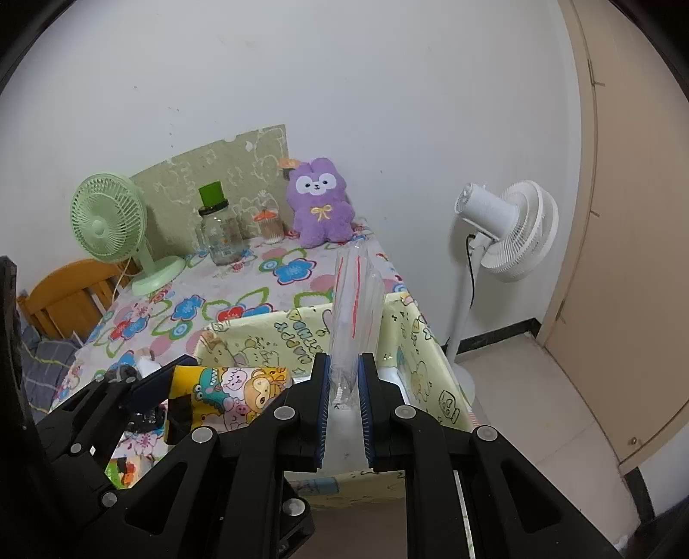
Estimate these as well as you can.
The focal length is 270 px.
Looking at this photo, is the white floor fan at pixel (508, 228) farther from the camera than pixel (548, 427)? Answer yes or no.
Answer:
No
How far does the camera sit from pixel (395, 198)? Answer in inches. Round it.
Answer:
About 27 in
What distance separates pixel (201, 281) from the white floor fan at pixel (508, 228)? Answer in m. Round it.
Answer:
About 0.74 m
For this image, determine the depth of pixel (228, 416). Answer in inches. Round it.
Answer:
About 5 in
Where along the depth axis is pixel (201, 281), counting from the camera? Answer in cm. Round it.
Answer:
About 52 cm
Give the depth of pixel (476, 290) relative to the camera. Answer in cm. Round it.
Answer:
About 92 cm
